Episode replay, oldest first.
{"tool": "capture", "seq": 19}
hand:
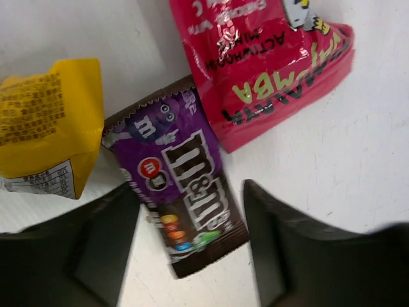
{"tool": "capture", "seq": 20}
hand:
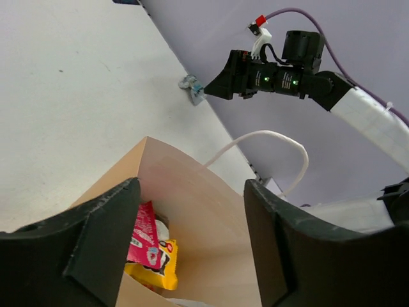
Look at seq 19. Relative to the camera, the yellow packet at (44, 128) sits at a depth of 90 millimetres.
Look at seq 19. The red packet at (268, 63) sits 105 millimetres from the camera.
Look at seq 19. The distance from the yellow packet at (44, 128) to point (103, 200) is 36 millimetres.
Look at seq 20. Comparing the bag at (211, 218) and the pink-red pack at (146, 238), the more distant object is the bag.
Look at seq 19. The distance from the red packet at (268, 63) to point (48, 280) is 106 millimetres.
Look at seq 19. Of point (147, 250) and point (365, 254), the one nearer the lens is point (365, 254).
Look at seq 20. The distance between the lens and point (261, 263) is 105 millimetres.
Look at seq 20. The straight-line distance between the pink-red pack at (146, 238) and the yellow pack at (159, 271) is 38 millimetres.
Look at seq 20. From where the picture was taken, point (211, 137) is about 749 millimetres away.
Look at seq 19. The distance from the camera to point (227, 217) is 137 millimetres.
